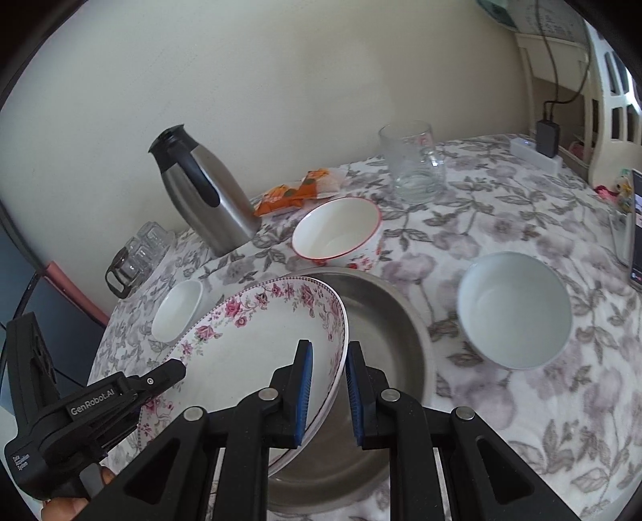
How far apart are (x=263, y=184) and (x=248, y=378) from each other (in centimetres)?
55.2

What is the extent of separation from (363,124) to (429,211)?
0.305 meters

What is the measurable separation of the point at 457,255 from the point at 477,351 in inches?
5.84

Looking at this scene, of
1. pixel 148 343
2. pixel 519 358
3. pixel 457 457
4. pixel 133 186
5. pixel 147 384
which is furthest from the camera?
pixel 133 186

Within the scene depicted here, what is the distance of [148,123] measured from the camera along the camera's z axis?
422 millimetres

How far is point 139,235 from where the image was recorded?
23.08 inches

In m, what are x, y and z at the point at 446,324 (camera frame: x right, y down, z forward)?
(0.122, 0.042, 0.226)

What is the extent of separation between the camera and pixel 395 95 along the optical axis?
16.35 inches

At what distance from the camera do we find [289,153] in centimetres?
53.5

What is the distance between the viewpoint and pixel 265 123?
47.3 cm

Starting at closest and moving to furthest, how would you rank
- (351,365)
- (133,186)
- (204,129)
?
(351,365) < (204,129) < (133,186)

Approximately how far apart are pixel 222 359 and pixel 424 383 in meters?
0.157

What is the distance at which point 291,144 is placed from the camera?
51.7cm

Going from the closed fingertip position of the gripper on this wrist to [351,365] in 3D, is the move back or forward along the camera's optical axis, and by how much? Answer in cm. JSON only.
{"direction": "back", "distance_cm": 3.2}

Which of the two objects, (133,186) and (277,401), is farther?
(133,186)

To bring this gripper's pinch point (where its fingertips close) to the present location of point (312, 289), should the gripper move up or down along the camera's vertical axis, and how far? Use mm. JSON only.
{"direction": "up", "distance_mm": 31}

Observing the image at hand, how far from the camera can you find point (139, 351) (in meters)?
0.395

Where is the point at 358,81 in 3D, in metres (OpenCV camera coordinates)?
(0.071, -0.435, 0.397)

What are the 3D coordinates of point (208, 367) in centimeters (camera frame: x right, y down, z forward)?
(-9.8, 7.1, 18.2)

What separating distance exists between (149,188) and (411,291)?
770 mm

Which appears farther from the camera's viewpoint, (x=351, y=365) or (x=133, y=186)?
(x=133, y=186)

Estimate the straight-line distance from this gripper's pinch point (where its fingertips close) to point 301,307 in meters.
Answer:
0.058

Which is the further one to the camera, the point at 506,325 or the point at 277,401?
the point at 506,325

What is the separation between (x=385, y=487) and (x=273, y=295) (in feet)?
0.639

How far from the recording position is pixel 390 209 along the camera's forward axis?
0.356 meters

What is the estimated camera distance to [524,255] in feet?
0.582

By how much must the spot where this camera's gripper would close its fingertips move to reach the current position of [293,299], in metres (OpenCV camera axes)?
(-0.026, -0.024, 0.059)
